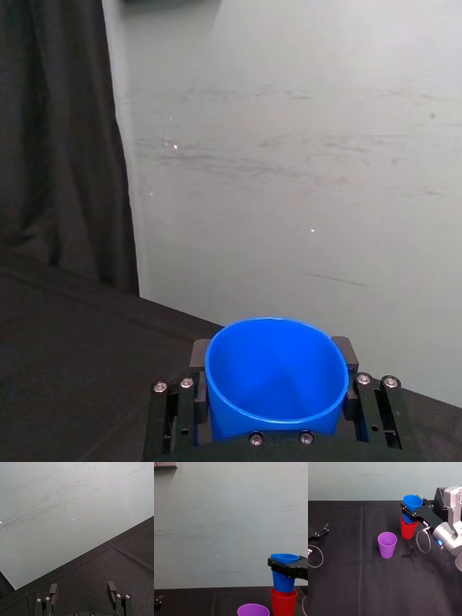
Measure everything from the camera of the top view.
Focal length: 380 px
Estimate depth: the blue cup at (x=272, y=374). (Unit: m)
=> The blue cup at (x=272, y=374) sits about 0.184 metres away.
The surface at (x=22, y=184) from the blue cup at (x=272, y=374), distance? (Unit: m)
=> Best guess: 0.771 metres.
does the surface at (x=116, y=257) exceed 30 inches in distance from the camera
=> Yes
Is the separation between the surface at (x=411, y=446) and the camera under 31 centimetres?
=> Yes
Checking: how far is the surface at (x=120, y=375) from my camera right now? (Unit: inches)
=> It's roughly 15.8 inches from the lens.
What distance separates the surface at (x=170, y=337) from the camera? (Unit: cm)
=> The surface at (x=170, y=337) sits about 46.5 centimetres away.
